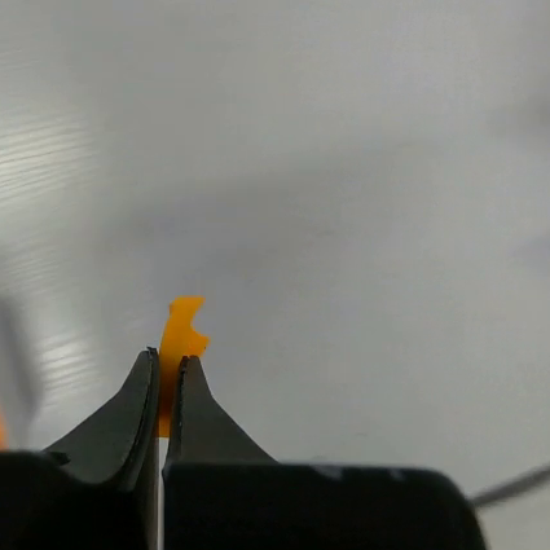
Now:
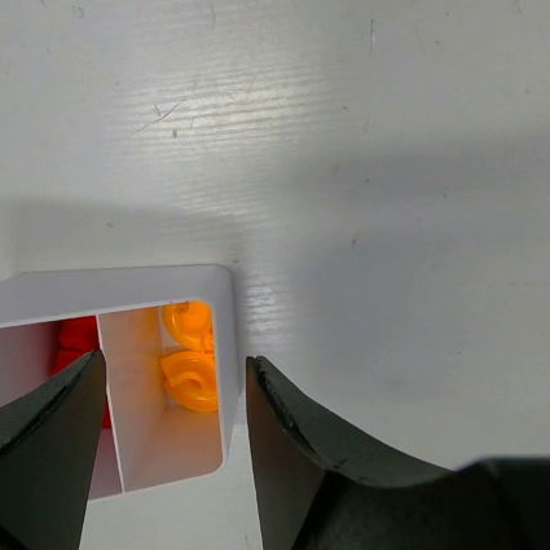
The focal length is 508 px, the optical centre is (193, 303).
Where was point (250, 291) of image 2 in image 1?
[24, 312]
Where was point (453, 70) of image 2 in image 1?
[154, 90]
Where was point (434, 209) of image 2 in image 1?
[168, 207]
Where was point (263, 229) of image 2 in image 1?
[22, 250]
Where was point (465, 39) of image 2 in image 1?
[157, 64]
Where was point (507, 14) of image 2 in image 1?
[184, 44]
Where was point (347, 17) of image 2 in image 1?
[55, 51]
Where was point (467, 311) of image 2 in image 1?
[217, 289]
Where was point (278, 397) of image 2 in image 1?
on the gripper
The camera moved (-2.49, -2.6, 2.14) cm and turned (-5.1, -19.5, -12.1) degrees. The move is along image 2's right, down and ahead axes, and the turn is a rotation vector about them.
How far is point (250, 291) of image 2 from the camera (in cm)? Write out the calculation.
Match in image 1: (24, 312)
Lens distortion: small
With the camera's turn undone = (24, 312) rotated by (5.1, 19.5, 12.1) degrees = (208, 251)
Parallax in x = 208 - 250 = -42 px
Pixels from centre = 208 - 193 = 15 px
Depth = (focal length * move right - pixels from centre * move ahead) / parallax = (508 * (-2.49) - 15 * 2.14) / (-42) = (-1264.92 - 32.1) / (-42) = -1297.02 / (-42) = 30.9 cm
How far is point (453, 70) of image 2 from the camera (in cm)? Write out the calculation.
Match in image 1: (154, 90)
Lens distortion: small
With the camera's turn undone = (154, 90) rotated by (5.1, 19.5, 12.1) degrees = (387, 38)
Parallax in x = 387 - 453 = -66 px
Pixels from centre = 387 - 193 = 194 px
Depth = (focal length * move right - pixels from centre * move ahead) / parallax = (508 * (-2.49) - 194 * 2.14) / (-66) = (-1264.92 - 415.16) / (-66) = -1680.08 / (-66) = 25.5 cm
